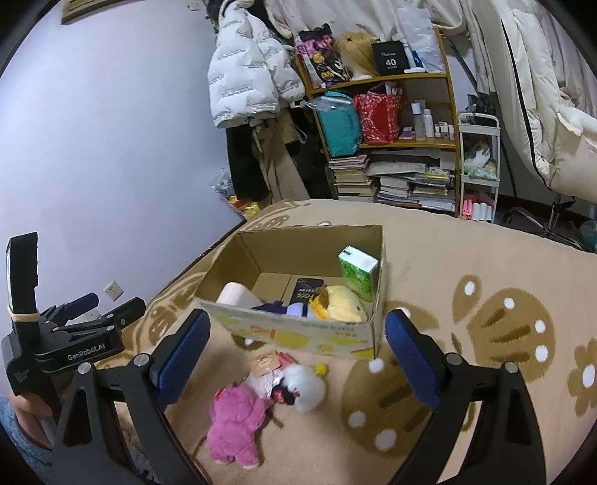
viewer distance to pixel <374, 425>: 19.8 cm.
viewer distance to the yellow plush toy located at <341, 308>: 25.2 cm.
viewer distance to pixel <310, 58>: 79.8 cm.
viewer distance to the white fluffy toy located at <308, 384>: 23.2 cm.
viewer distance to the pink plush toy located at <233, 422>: 20.4 cm.
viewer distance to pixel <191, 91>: 102.7 cm.
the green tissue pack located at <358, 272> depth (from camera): 29.3 cm.
